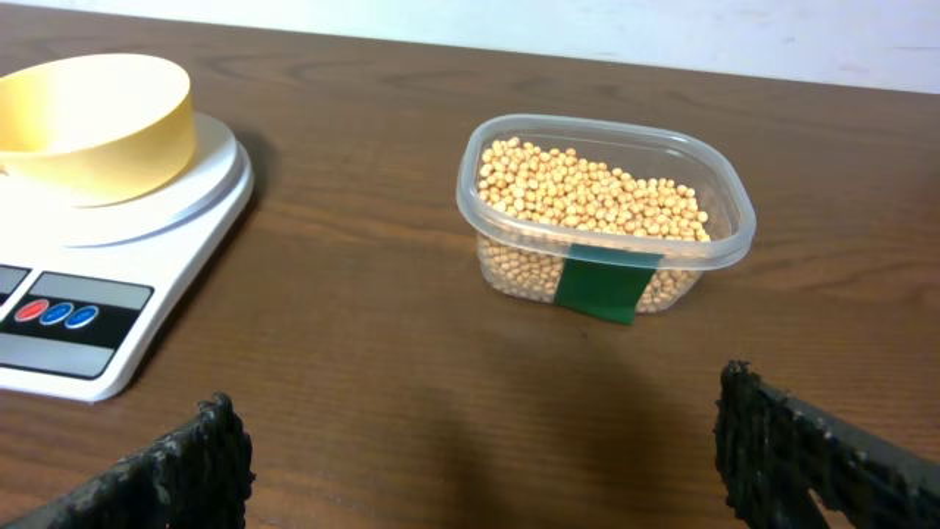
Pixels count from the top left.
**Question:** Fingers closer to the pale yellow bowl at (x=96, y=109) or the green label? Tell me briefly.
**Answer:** Nearer: the green label

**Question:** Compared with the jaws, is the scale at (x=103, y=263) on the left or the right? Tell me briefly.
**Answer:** Left.

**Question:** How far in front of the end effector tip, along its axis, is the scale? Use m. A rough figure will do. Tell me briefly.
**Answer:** Around 0.17 m forward.

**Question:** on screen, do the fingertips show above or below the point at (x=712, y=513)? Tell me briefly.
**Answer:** In the picture, the fingertips are above the point at (x=712, y=513).

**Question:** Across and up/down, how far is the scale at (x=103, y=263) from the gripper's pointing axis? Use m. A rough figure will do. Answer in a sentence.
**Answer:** Move 0.21 m left and 0.04 m down.

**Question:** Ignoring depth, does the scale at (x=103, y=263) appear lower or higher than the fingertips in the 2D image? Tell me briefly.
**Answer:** In the 2D image, the scale at (x=103, y=263) appears higher than the fingertips.

